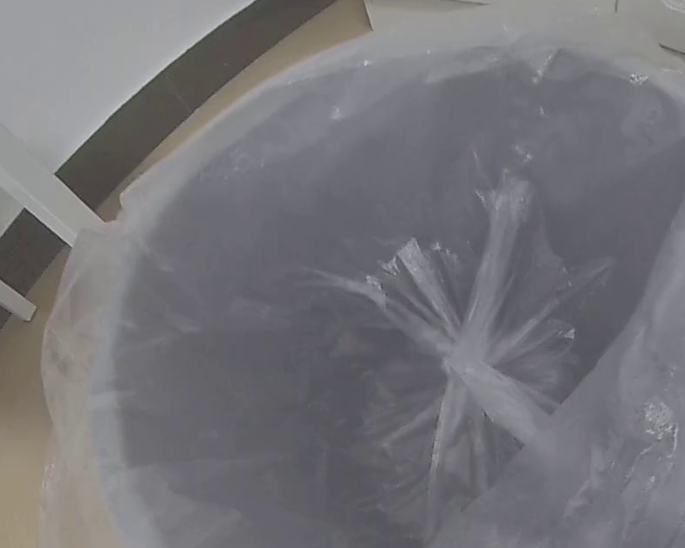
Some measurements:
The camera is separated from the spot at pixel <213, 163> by 192 millimetres.
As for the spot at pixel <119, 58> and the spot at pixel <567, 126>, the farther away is the spot at pixel <119, 58>.
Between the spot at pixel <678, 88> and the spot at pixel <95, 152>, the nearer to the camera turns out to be the spot at pixel <678, 88>.
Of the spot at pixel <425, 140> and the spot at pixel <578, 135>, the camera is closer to the spot at pixel <578, 135>.
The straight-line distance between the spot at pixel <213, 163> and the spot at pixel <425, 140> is 96 millimetres.
